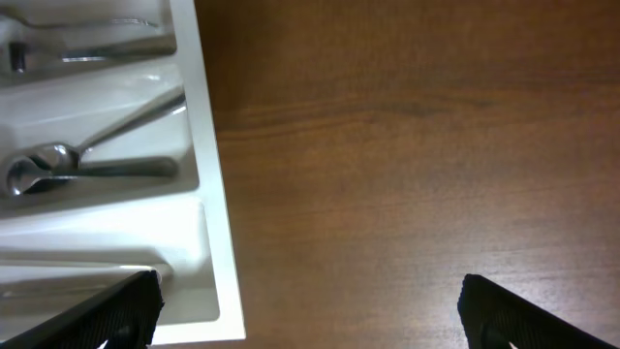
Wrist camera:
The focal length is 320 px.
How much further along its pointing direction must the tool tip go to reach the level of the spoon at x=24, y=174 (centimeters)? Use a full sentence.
Looking down the gripper's axis, the fingertips are behind the spoon at x=24, y=174 by 19.9cm.

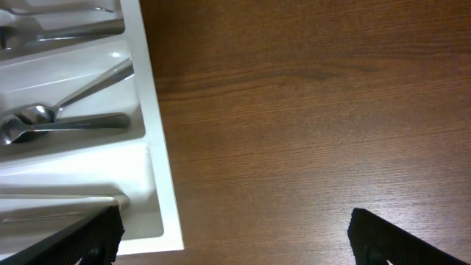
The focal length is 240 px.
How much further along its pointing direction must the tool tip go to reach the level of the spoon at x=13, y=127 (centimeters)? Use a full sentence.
Looking down the gripper's axis, the fingertips are behind the spoon at x=13, y=127 by 19.6cm.

